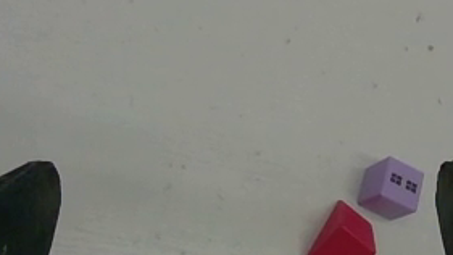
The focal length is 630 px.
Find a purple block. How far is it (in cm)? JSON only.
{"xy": [389, 192], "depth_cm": 41.5}
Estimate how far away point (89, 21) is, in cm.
40.7
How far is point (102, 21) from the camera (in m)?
0.411
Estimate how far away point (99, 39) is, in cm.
40.5
